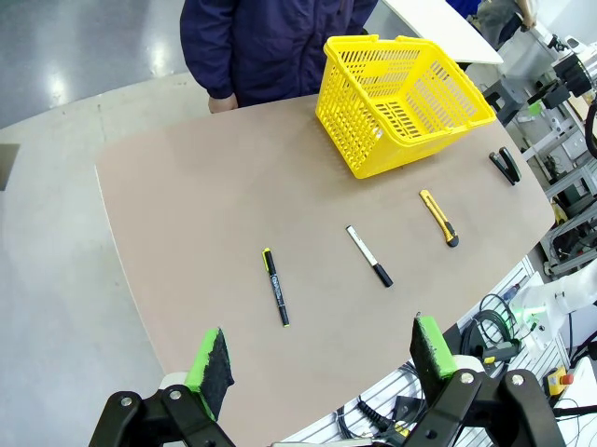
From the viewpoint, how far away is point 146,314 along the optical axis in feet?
1.548

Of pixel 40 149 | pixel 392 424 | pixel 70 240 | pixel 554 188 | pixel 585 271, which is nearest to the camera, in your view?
pixel 392 424

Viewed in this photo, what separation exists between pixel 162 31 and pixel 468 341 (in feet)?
7.935

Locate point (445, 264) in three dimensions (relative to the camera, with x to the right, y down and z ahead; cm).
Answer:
(31.4, 8.1, 67.4)

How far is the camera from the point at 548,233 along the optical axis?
2.041 m

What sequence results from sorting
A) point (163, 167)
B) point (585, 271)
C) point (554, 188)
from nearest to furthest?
point (163, 167)
point (585, 271)
point (554, 188)

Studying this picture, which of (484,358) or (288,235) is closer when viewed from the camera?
(288,235)

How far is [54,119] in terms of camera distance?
1.435m

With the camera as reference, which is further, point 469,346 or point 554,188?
point 554,188

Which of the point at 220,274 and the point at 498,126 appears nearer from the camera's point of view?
the point at 220,274

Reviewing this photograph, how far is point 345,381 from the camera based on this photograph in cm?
52.0

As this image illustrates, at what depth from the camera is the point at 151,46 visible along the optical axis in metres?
1.823

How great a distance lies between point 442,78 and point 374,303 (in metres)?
0.554

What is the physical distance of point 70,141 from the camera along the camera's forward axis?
1.424 meters

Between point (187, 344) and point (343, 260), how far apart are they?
1.005 feet

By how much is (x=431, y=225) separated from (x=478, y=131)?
0.447 meters

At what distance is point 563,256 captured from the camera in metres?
1.995

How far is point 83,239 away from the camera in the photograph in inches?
50.56

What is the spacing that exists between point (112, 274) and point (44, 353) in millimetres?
479

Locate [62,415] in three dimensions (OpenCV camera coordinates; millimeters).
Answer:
(-966, 771, 975)

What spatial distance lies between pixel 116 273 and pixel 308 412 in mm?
1130

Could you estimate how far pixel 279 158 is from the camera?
0.650 metres

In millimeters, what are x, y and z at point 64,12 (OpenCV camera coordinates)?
(-1803, -1659, 1753)
